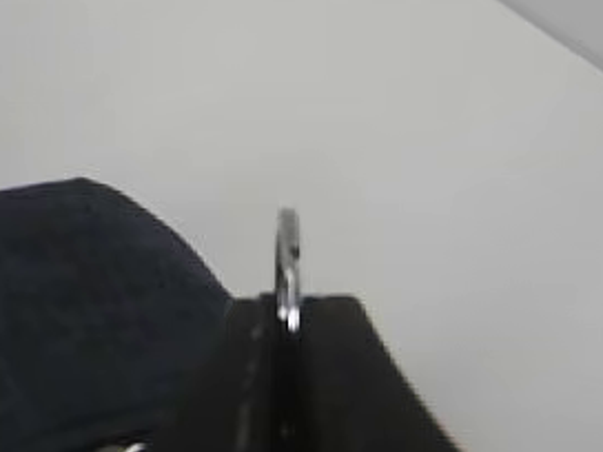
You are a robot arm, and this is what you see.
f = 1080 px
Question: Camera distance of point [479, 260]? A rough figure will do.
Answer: 41cm

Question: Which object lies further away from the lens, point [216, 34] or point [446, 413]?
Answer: Point [216, 34]

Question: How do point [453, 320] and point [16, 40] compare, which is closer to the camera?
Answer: Point [453, 320]

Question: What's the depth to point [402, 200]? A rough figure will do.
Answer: 43cm

